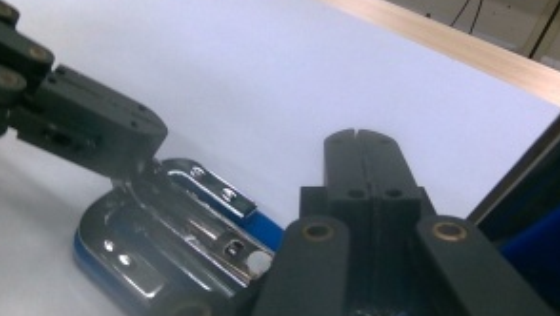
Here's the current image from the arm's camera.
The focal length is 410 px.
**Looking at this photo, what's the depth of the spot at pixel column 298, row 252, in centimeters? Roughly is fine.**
Its depth is about 6cm.

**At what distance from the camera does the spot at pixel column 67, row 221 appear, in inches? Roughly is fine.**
I'd say 7in.

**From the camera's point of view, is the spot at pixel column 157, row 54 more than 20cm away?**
yep

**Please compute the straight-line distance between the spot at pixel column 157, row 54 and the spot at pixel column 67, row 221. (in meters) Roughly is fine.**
It comes to 0.13m.

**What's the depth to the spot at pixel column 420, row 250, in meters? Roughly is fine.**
Roughly 0.06m from the viewpoint.

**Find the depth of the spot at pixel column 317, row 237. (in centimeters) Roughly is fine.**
I'd say 7cm.

